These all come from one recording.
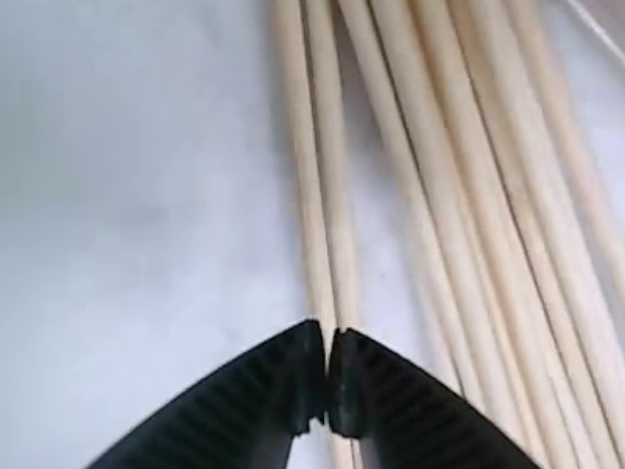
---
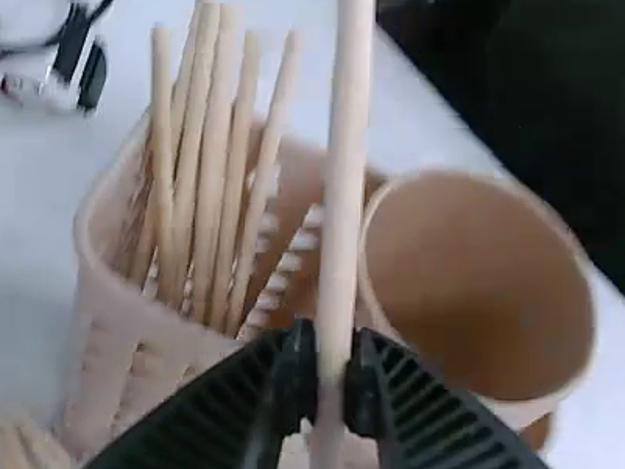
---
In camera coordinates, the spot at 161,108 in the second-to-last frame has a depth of 6.4 inches.
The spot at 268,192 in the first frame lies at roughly 6.6 inches from the camera.
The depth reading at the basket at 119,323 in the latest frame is 8.1 inches.
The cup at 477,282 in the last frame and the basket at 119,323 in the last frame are 4.9 inches apart.
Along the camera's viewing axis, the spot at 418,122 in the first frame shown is 5.8 inches out.
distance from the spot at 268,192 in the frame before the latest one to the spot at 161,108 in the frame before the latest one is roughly 1.2 inches
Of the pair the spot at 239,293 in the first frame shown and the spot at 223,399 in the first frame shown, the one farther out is the spot at 239,293 in the first frame shown.
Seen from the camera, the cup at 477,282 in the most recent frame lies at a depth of 10.0 inches.
